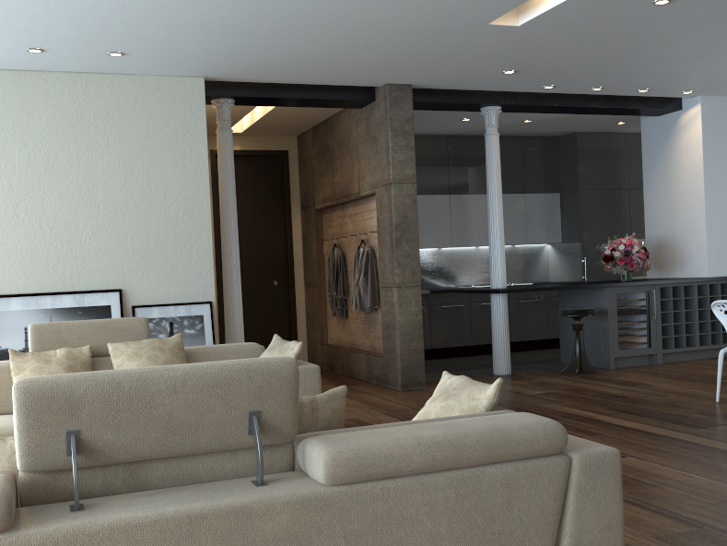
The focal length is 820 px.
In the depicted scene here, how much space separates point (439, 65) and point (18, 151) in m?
3.71

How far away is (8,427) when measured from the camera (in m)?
4.67

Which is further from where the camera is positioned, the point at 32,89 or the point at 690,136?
the point at 690,136

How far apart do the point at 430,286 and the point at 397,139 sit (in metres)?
3.87

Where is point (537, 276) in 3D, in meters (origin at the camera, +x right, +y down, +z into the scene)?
(2.57, 0.05, 12.17)

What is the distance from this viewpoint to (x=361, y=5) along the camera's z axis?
562 cm

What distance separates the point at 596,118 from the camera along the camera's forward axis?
10573 mm

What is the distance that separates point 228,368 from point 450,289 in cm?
861

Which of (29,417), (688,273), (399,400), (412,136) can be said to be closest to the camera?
(29,417)

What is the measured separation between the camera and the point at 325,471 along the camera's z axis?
224 cm

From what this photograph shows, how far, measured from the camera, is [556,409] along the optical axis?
6625mm

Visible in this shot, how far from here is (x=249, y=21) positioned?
582 cm

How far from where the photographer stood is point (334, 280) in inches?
387

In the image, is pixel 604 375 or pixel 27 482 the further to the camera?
pixel 604 375

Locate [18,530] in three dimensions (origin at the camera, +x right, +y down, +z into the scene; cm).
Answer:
(-85, 63, 197)

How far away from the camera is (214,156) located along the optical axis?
10.3 m

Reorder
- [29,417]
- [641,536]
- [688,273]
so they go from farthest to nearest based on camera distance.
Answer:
[688,273] > [641,536] > [29,417]

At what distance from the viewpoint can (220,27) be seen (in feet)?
19.4

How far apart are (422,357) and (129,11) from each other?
425 cm

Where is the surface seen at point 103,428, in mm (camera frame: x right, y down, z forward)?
(-706, 422, 2190)

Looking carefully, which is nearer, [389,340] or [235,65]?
[235,65]

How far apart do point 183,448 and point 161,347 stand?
3.30 metres

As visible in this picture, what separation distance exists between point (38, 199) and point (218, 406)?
5.13 metres
